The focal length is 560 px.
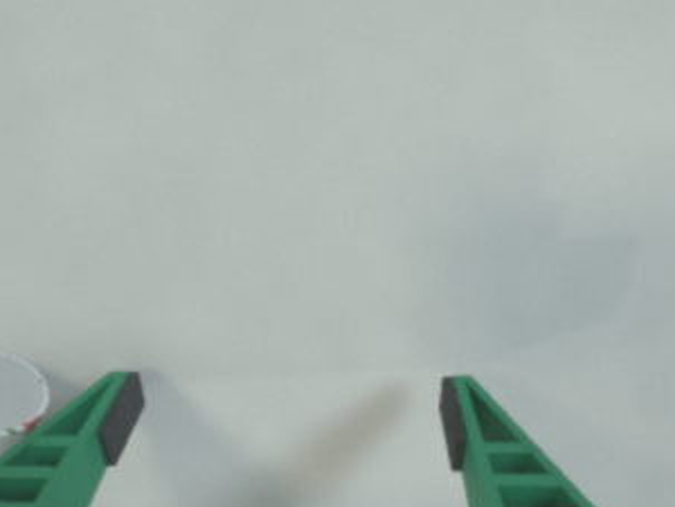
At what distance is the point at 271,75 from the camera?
0.257ft

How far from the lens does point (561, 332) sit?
0.101m

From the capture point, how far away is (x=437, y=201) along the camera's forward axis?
0.088 meters

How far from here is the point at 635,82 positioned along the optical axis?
82mm

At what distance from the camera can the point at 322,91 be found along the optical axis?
3.14 inches

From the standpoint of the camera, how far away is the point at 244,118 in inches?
3.17

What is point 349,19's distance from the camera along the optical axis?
0.076 m

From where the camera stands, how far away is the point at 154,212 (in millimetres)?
86

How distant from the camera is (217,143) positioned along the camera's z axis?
0.082 m
